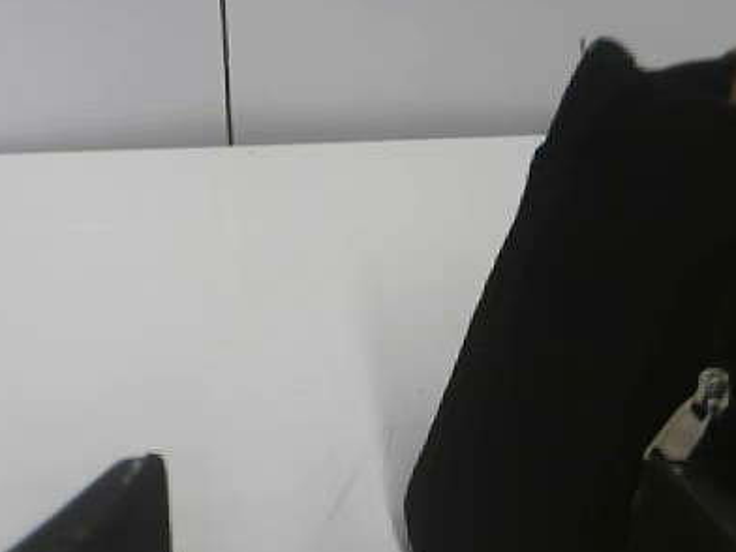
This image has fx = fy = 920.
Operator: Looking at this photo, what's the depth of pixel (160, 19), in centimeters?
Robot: 46.3 centimeters
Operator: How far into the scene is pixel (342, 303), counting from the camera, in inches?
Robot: 14.8 inches
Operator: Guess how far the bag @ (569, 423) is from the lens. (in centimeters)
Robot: 21.3 centimeters
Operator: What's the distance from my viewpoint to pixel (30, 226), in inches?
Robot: 15.9 inches
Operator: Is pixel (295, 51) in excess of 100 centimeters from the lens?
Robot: no
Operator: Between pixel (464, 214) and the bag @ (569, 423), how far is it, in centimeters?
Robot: 22.3 centimeters
